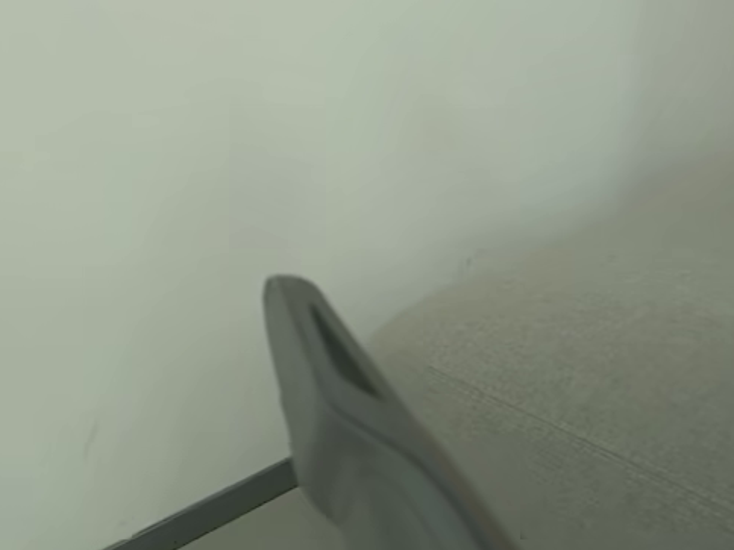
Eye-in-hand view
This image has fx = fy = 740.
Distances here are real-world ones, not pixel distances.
spatial distance point [120, 375] to point [331, 191]: 31.7cm
point [331, 191] z-depth: 86.1cm
point [348, 284] vs point [202, 256] farther: point [348, 284]
point [25, 55] camera distance: 57.6cm
point [123, 455] distance to camera: 76.1cm
